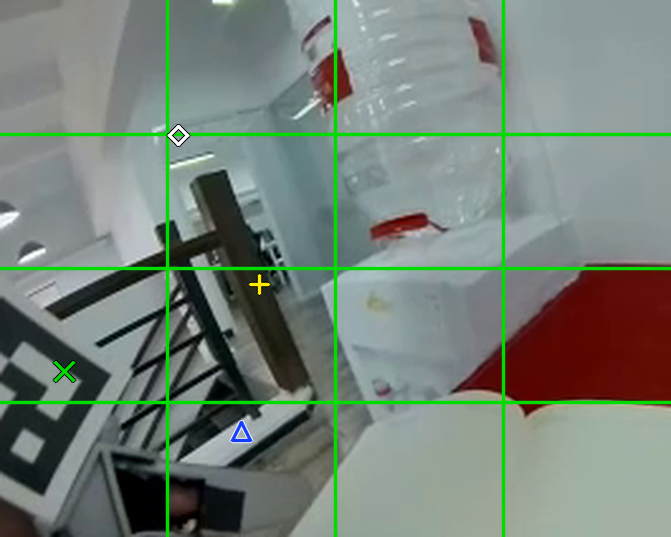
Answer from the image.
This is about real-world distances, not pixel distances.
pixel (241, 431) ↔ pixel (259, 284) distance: 80 centimeters.
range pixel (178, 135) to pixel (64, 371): 483 centimeters.
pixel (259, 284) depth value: 192 centimeters.
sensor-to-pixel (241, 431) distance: 194 centimeters.
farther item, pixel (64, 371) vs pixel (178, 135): Pixel (178, 135).
